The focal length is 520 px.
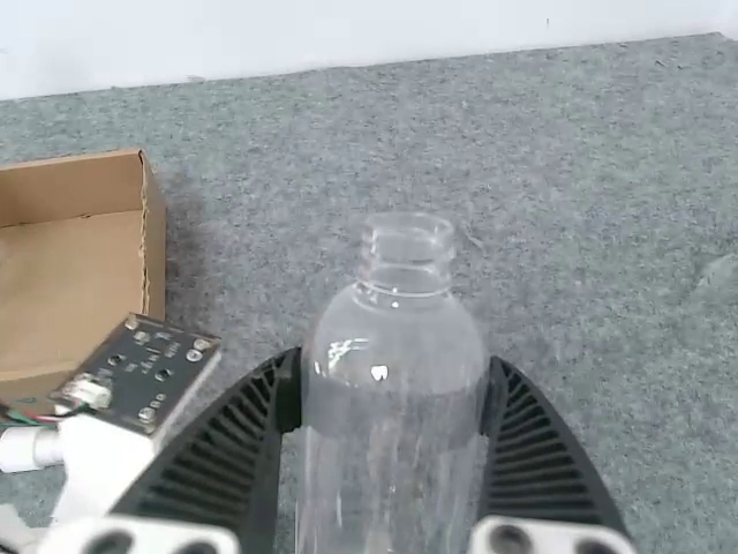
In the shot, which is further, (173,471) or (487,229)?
(487,229)

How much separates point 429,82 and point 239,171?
7.34 inches

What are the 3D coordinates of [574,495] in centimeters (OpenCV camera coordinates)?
(3.1, 3.5, 8.4)

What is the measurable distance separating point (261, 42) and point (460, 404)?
1.501 ft

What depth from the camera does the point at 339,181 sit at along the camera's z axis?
39.1 cm

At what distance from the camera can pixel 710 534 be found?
26.0 cm

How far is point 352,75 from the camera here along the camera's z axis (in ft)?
1.526

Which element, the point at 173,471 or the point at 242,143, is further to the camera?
the point at 242,143

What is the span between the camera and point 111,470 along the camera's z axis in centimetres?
16.6

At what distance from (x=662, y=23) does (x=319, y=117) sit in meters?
0.370

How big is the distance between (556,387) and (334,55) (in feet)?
1.184

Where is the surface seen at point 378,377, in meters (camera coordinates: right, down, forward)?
(0.000, 0.023, 0.118)

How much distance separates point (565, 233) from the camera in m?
0.363

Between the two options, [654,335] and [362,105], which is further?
[362,105]

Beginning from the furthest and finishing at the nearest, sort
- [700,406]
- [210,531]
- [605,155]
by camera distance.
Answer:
[605,155], [700,406], [210,531]

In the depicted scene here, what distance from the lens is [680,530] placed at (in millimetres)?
261

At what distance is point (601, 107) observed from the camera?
1.443 feet

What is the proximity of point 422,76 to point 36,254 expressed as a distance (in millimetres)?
336

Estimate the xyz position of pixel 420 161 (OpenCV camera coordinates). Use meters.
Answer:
(0.032, -0.091, 0.403)

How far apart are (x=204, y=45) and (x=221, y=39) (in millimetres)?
17

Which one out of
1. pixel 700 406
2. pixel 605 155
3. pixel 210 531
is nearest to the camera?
pixel 210 531

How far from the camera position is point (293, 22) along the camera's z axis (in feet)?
1.576

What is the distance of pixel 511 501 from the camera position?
0.086 metres
